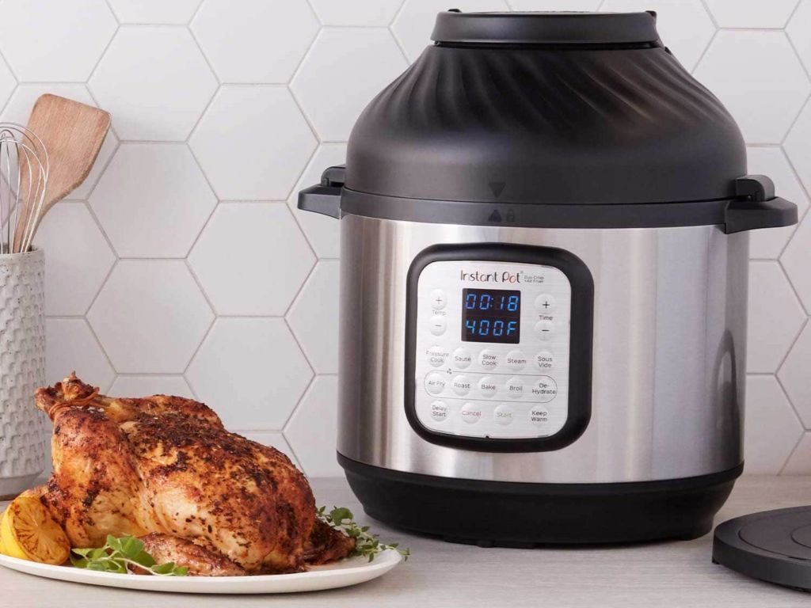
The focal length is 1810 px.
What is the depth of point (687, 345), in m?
1.334
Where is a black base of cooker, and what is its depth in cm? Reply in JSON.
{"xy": [539, 506], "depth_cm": 132.9}
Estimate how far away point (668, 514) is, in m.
1.351
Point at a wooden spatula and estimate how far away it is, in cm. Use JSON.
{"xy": [64, 150], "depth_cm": 155.8}
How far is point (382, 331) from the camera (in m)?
1.367
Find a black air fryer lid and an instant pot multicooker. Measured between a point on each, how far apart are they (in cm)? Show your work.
Black air fryer lid: at (547, 133), depth ≈ 129.8 cm
Instant pot multicooker: at (546, 287), depth ≈ 130.7 cm
Gap in the image plane ≈ 11.0 cm
Depth gap = 130.7 − 129.8 = 0.9 cm
Total distance = √(gap in the image plane² + depth gap²) = √(11.0² + 0.9²) = 11.0 cm
